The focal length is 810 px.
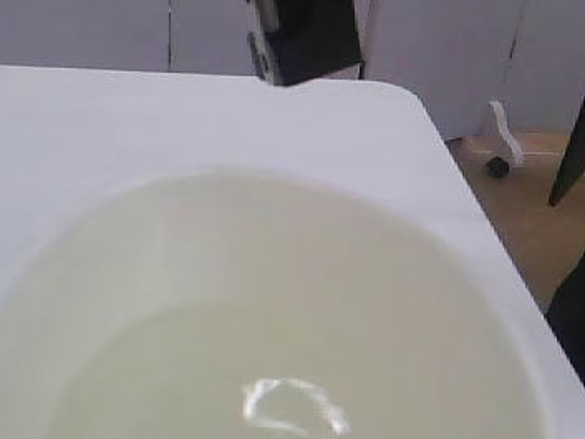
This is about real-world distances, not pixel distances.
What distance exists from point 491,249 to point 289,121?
140mm

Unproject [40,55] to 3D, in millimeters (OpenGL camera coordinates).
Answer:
(-452, 295, -1447)

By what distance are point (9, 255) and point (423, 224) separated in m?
0.171

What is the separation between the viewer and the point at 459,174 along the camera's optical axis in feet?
1.328

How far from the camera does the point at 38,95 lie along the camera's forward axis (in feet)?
1.453

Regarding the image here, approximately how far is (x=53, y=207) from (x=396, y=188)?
0.520 ft

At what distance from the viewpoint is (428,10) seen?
1540 mm

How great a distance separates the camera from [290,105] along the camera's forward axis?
1.501ft

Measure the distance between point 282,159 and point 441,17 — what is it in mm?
1231

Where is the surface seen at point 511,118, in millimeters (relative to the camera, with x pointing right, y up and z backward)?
(439, 203, -1714)

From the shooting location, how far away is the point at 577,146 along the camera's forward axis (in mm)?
1045

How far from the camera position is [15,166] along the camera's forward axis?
1.235 feet

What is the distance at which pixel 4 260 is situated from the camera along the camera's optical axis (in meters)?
0.312

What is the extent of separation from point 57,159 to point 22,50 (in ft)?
3.762

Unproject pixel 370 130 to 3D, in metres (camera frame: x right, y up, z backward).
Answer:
(0.041, 0.047, -0.439)

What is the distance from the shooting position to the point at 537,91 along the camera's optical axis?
1692 mm

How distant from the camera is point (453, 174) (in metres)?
0.405

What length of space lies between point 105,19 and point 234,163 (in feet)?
3.733
